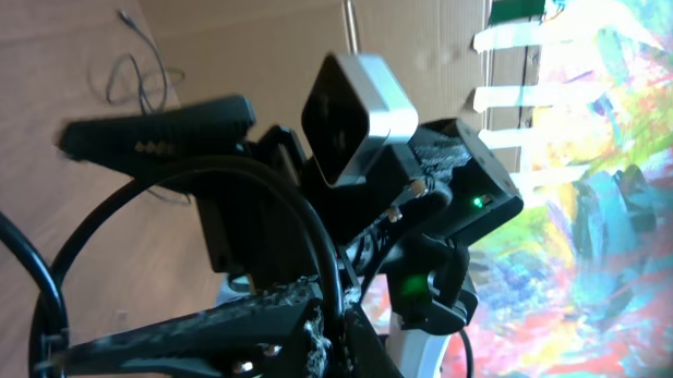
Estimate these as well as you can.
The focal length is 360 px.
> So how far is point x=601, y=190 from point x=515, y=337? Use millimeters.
I get 692 mm.
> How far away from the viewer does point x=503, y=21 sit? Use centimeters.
About 78.3 cm.
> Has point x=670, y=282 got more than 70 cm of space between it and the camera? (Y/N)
Y
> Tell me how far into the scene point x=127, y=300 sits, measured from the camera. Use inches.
Around 22.5 in.
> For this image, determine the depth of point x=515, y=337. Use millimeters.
Maybe 1390 mm.
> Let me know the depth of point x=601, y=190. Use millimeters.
Point x=601, y=190 sits about 1031 mm away.
